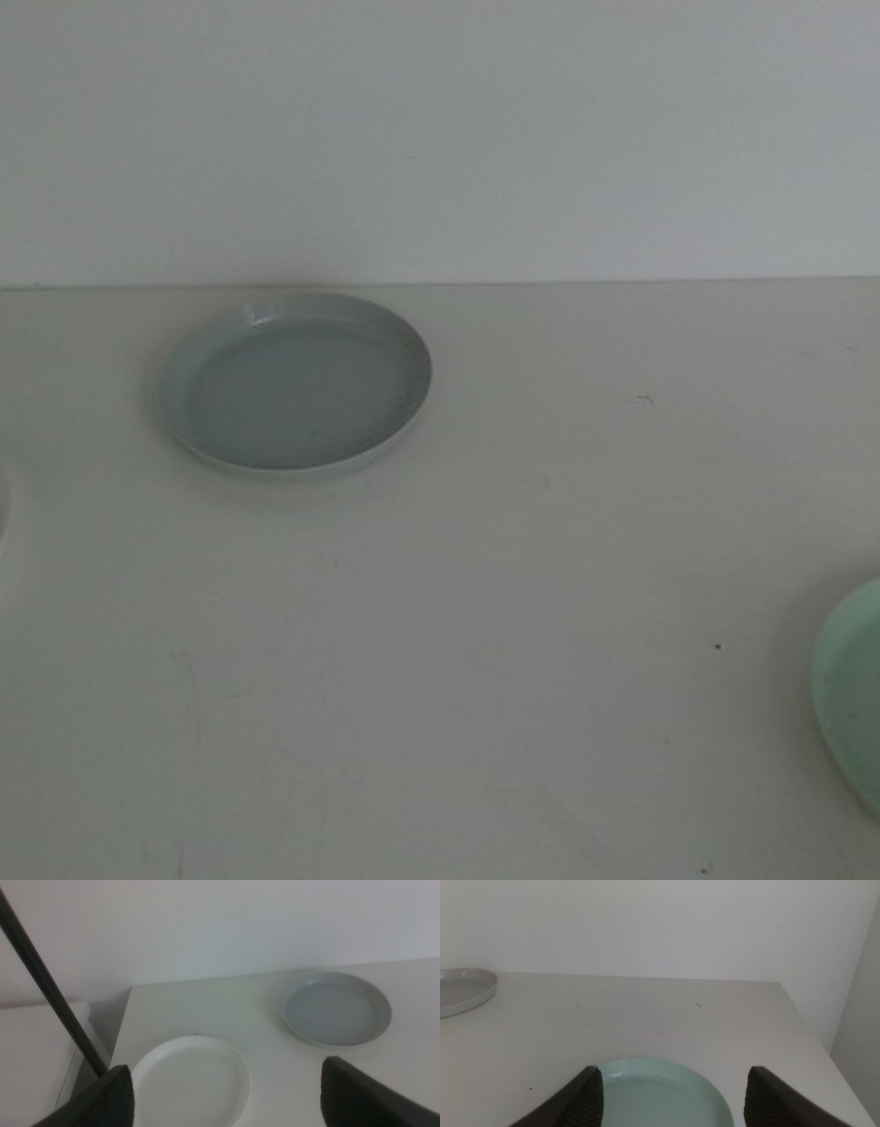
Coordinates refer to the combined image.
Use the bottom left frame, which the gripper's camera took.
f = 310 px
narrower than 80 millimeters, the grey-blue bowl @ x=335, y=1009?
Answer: nope
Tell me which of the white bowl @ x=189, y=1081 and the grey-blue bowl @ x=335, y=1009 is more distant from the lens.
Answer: the grey-blue bowl
